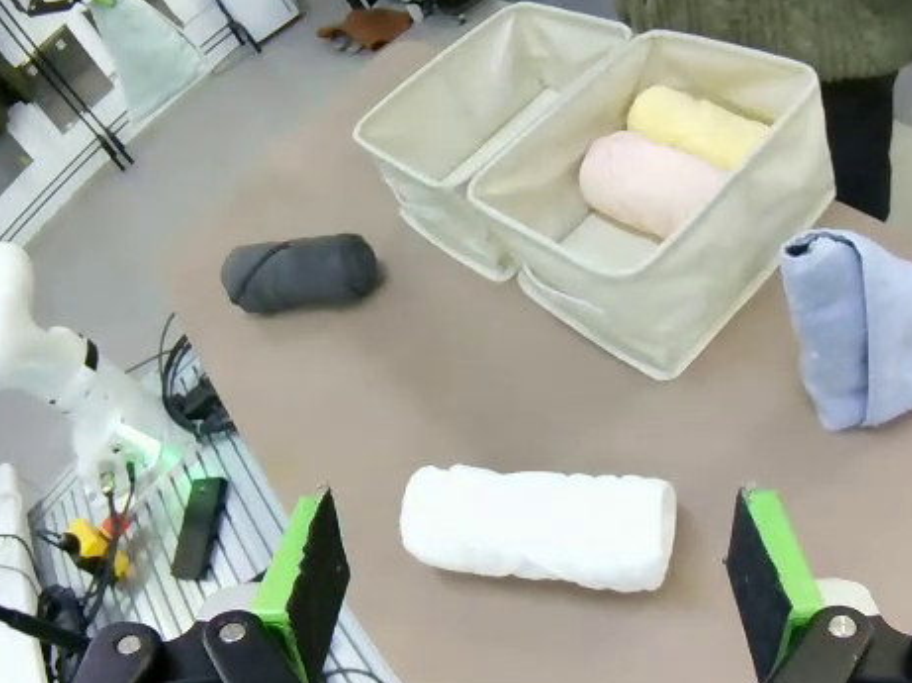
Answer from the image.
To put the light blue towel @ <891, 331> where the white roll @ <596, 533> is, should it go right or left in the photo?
left

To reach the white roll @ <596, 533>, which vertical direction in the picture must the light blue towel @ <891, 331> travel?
down

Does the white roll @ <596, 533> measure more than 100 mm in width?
no

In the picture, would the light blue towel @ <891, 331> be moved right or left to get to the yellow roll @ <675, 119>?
left

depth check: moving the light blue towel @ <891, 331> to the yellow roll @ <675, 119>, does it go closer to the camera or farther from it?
farther

